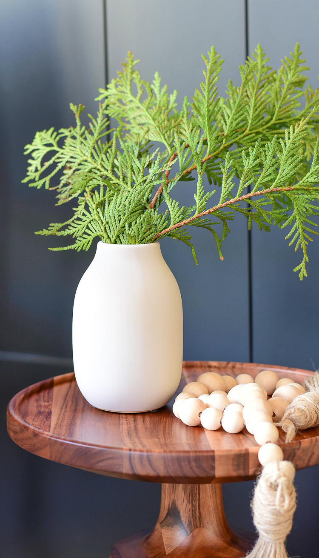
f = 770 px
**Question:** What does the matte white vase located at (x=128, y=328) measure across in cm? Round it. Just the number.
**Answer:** 10

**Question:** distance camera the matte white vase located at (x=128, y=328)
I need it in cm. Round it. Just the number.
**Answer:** 70

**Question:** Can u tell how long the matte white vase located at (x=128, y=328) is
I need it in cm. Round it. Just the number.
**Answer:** 15

